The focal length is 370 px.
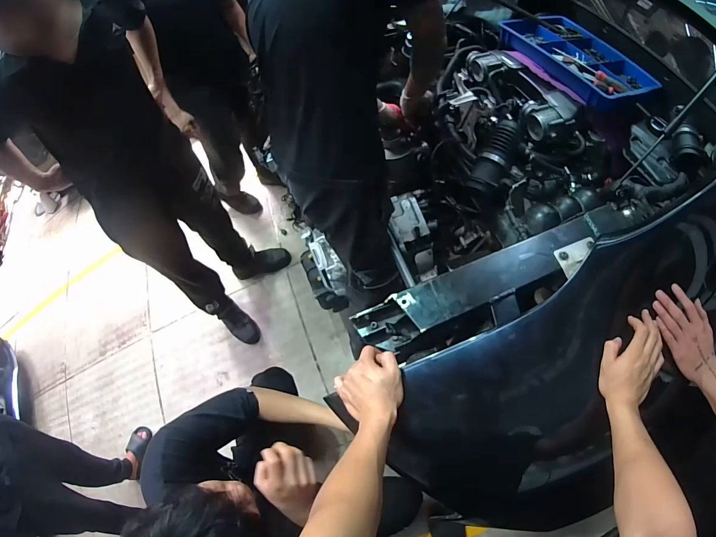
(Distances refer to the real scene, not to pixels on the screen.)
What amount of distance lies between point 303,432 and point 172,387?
30.77 inches

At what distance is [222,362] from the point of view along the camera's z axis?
1.52 m

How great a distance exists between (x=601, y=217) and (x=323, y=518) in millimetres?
706

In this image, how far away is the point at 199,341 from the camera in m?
1.60

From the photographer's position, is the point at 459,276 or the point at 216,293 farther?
the point at 216,293

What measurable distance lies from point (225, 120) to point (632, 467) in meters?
1.54

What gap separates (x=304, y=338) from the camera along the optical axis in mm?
1488

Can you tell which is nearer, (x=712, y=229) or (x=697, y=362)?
(x=697, y=362)

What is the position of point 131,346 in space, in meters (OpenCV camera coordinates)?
(-1.197, 0.383, 1.644)

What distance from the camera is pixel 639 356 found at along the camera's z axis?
421mm

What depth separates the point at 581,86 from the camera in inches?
31.06

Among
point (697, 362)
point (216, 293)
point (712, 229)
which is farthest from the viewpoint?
point (216, 293)

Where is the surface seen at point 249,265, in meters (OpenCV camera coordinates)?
(-0.486, -0.014, 1.613)

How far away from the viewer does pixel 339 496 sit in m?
0.33

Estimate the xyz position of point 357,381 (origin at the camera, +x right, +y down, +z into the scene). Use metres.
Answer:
(-0.004, 0.166, 0.530)

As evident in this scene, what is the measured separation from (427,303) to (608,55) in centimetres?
106.3

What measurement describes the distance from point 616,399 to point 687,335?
18.6 centimetres

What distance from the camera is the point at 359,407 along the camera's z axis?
52.4cm

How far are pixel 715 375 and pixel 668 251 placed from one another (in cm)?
44.5

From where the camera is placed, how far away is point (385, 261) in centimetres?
86.8

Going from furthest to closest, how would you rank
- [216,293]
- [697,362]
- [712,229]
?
[216,293]
[712,229]
[697,362]

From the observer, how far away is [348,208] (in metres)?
0.73
